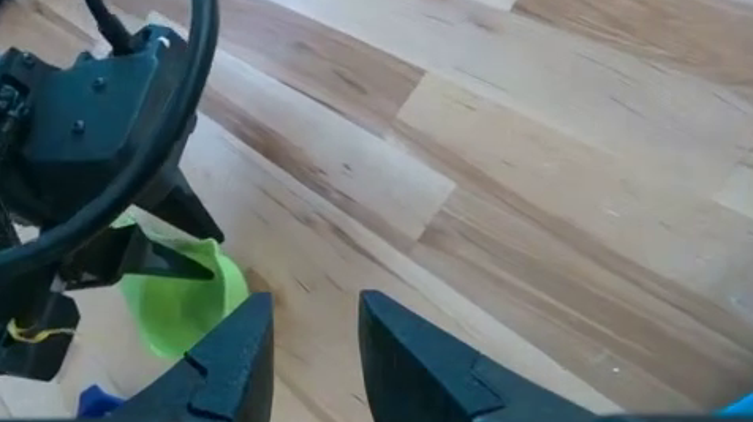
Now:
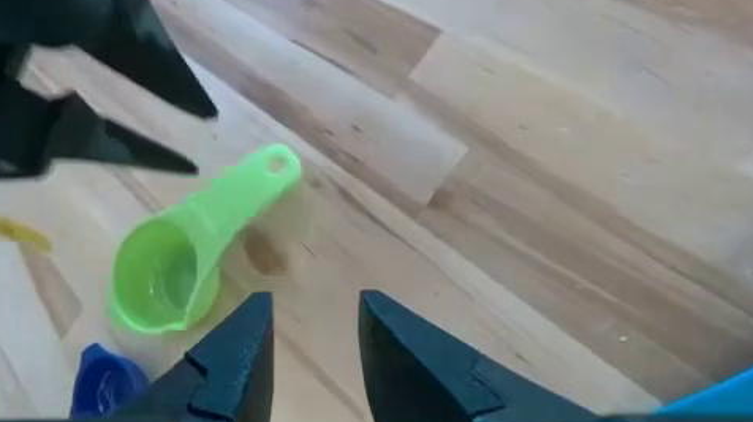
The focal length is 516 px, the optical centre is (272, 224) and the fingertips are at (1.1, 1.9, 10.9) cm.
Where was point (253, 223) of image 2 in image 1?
[249, 260]
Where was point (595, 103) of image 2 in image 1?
[576, 139]
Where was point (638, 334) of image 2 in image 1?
[632, 365]
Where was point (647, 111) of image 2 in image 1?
[626, 145]
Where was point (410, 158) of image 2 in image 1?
[400, 195]
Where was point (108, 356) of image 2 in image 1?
[106, 398]
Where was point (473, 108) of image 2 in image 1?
[459, 145]
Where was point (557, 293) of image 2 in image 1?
[549, 325]
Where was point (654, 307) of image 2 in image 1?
[646, 338]
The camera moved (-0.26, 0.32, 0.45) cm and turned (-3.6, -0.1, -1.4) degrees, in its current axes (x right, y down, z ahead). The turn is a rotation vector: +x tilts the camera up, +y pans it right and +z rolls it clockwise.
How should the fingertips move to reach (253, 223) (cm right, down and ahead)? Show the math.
Same point in image 1: (249, 260)
Lens distortion: small
Corrected for the turn = (249, 260) rotated by (3.6, 0.1, 1.4) degrees = (249, 227)
Parallax in x = 249 - 253 = -4 px, too small to triangulate
Depth ≈ 30.3 cm
Right of the camera = (x - centre x) × depth / focal length = (253 - 272) × 30.3 / 516 = -1.1 cm
Down from the camera = (y - centre y) × depth / focal length = (223 - 224) × 30.3 / 516 = -0.1 cm
Offset = (right, down, depth) - fingertips = (-1.1, -0.1, 30.3) - (1.1, 1.9, 10.9) = (-2.2, -2.0, 19.4) cm
Would the fingertips close on that exact spot? no
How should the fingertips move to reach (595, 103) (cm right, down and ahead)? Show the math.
Same point in image 1: (576, 139)
Lens distortion: small
Corrected for the turn = (576, 139) rotated by (3.6, 0.1, 1.4) degrees = (583, 113)
Parallax in x = 583 - 595 = -12 px
Pixels from centre = 583 - 272 = 311 px
Depth = (focal length × move right - pixels from centre × move ahead) / parallax = (516 × (-0.26) - 311 × 0.45) / (-12) = (-134.16 - 139.95) / (-12) = -274.11 / (-12) = 22.8 cm
Right of the camera = (x - centre x) × depth / focal length = (595 - 272) × 22.8 / 516 = 14.3 cm
Down from the camera = (y - centre y) × depth / focal length = (103 - 224) × 22.8 / 516 = -5.3 cm
Offset = (right, down, depth) - fingertips = (14.3, -5.3, 22.8) - (1.1, 1.9, 10.9) = (13.2, -7.2, 11.9) cm
Would the fingertips close on that exact spot? no
